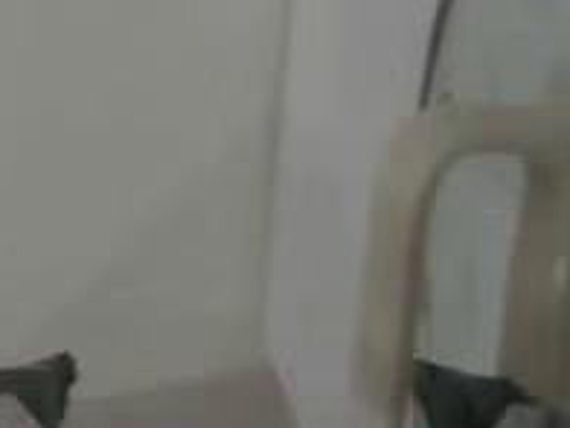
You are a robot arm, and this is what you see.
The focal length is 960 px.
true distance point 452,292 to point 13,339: 33.6 cm
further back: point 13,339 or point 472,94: Point 13,339
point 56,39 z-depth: 50.9 cm
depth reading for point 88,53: 51.6 cm
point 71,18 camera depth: 50.7 cm
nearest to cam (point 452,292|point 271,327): Point 452,292
